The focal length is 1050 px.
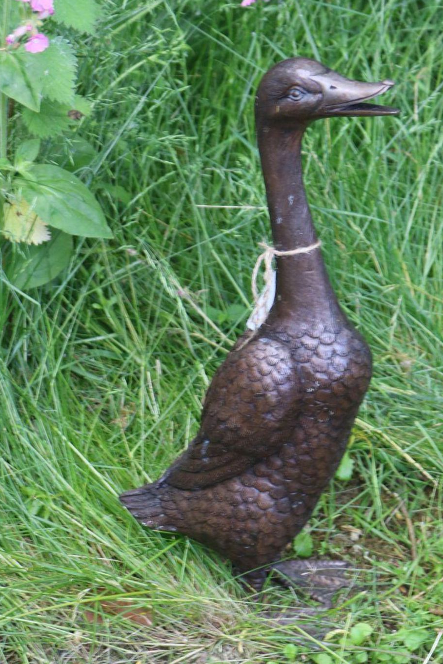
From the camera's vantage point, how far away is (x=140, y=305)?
3.00 meters

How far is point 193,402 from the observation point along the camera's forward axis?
108 inches

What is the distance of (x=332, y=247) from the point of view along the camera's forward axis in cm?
295

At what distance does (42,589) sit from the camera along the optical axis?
7.81ft

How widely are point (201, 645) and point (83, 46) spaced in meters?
1.54

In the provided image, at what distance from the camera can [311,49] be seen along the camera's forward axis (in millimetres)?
3251

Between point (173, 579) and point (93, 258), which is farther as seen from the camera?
point (93, 258)

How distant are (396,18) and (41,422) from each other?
5.85 ft

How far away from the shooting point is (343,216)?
9.85 feet

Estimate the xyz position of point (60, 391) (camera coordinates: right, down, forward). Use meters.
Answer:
(-0.42, 0.16, 2.77)

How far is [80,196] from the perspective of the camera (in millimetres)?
2495

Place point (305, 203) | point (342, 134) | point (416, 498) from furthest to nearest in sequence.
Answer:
point (342, 134) > point (416, 498) > point (305, 203)

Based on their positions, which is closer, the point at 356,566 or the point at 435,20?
the point at 356,566

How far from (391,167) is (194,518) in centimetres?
138

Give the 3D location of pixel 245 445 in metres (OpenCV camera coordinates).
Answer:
(0.05, 0.24, 2.17)

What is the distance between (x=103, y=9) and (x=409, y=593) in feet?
5.45

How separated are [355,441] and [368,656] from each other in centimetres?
62

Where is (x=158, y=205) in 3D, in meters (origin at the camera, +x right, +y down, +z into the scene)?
(-0.19, -0.37, 3.12)

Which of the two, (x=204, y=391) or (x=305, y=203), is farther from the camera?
(x=204, y=391)

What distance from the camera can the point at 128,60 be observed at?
117 inches

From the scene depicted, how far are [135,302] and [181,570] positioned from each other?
0.83 metres

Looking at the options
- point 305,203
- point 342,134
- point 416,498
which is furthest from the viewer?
point 342,134

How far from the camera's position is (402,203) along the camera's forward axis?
3.10m
